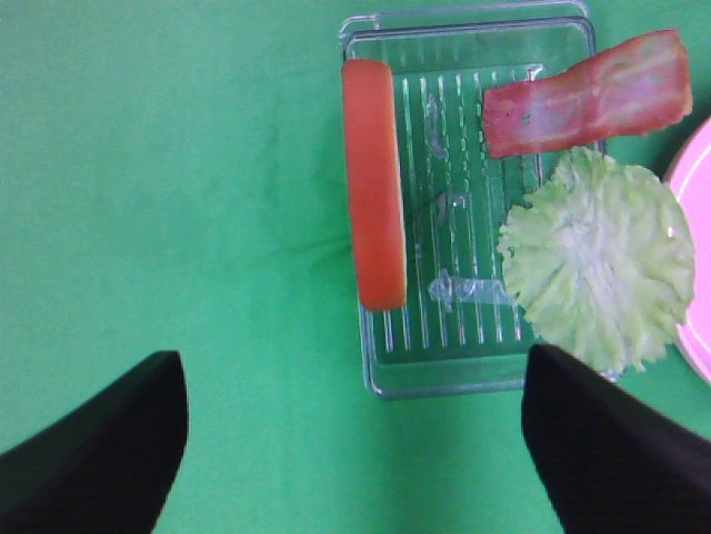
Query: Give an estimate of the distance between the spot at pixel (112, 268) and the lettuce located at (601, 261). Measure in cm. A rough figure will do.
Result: 27
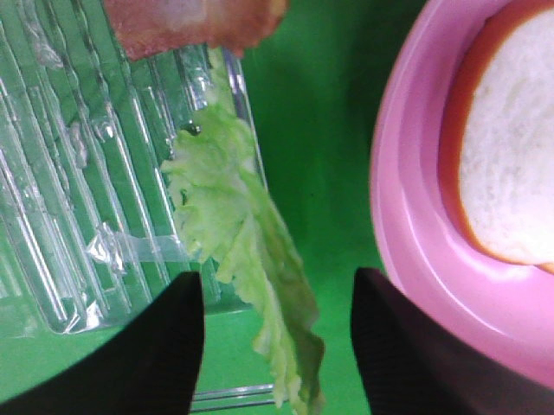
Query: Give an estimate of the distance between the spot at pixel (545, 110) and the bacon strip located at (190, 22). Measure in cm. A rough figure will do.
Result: 13
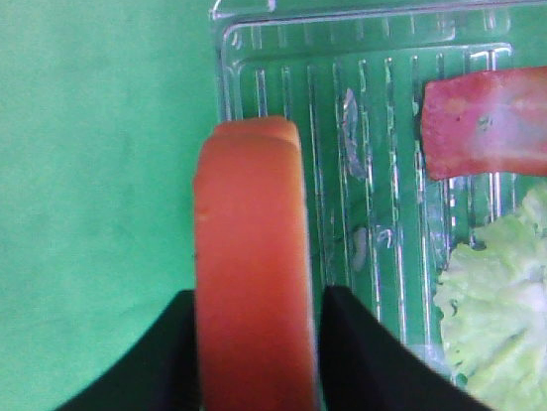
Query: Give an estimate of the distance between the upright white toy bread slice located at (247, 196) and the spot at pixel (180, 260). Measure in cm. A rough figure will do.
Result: 13
